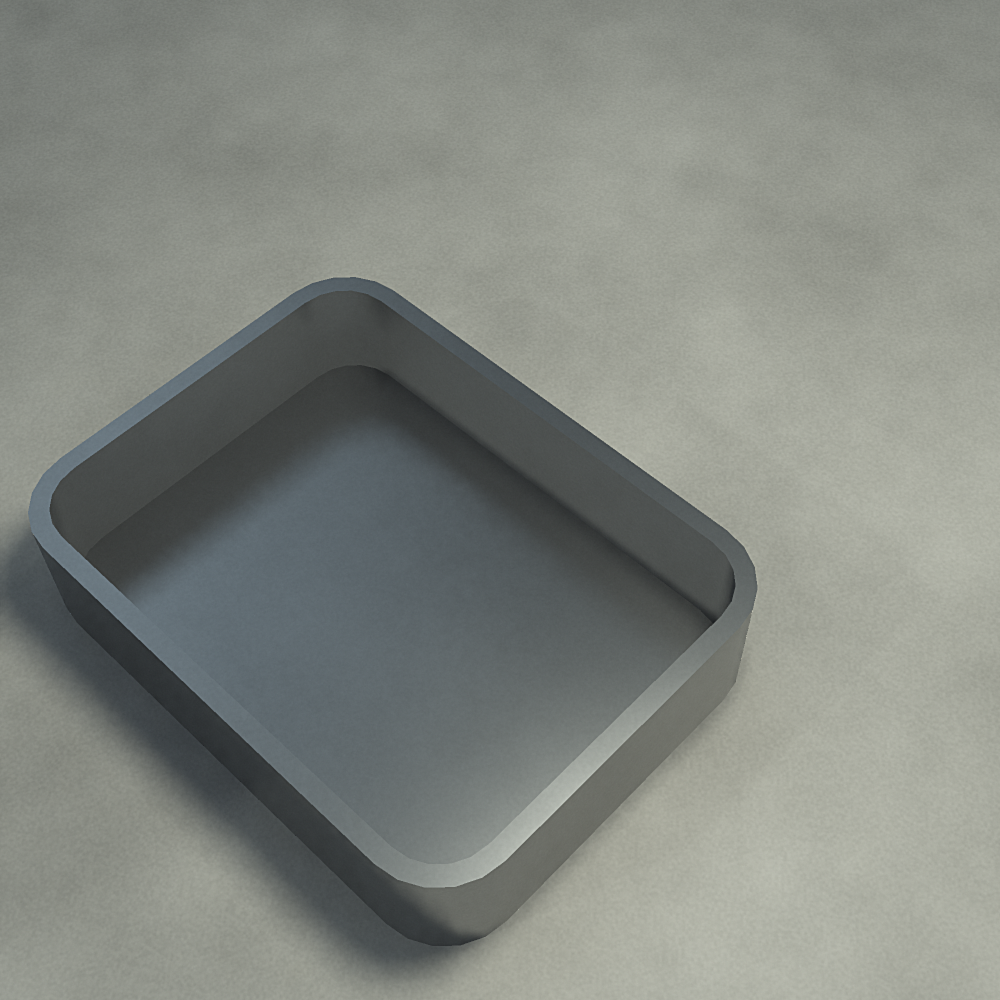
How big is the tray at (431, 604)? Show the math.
Actual size ≈ 12.5 cm
Endpoints: (188, 368), (628, 796)
Size in pixels = √((628 - 188)² + (796 - 368)²) = 614 px
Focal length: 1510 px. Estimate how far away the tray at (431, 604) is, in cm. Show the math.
Distance from the camera = focal length · actual size / size in pixels = 1510 · 12.5 / 614 = 30.7 cm
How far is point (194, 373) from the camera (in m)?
0.312
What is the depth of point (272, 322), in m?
0.320
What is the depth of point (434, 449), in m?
0.331
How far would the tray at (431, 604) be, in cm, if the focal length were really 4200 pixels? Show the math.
Distance from the camera = focal length · actual size / size in pixels = 4200 · 12.5 / 614 = 85.5 cm
